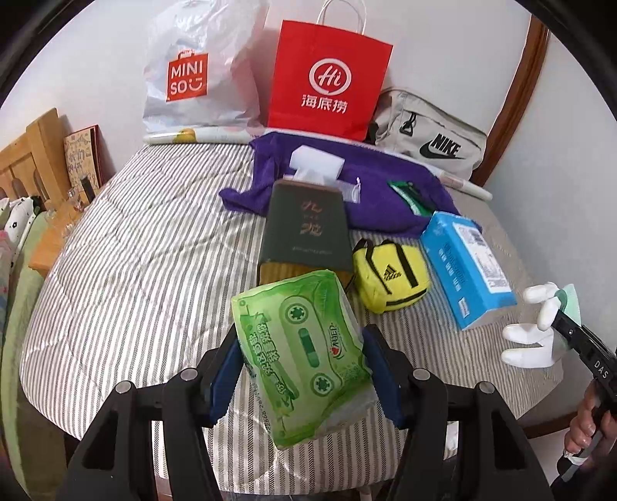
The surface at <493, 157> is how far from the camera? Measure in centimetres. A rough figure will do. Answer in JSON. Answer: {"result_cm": 56}
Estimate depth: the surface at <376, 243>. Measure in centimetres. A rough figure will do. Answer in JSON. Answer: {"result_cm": 31}
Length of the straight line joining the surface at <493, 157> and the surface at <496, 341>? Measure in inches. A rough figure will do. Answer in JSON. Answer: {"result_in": 27}
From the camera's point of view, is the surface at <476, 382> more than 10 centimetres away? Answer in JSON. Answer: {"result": true}
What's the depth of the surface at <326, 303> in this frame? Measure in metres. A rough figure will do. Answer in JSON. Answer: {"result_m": 0.11}
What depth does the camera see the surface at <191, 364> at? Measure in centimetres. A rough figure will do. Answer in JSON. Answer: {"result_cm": 17}
